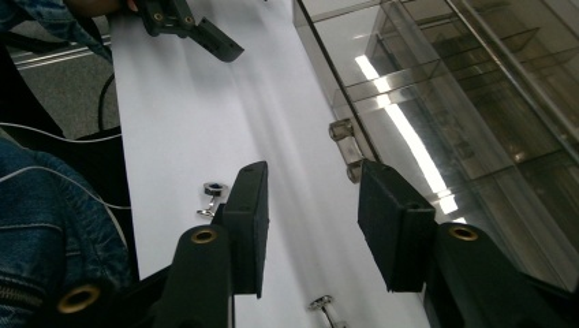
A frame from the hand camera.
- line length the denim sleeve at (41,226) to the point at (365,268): 9.4 inches
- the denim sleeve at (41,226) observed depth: 8.6 inches
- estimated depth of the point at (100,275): 9.7 inches
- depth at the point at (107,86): 43.9 inches
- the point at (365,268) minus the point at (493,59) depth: 2.0 inches
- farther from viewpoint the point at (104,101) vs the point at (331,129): The point at (104,101)
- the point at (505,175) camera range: 6.5 inches
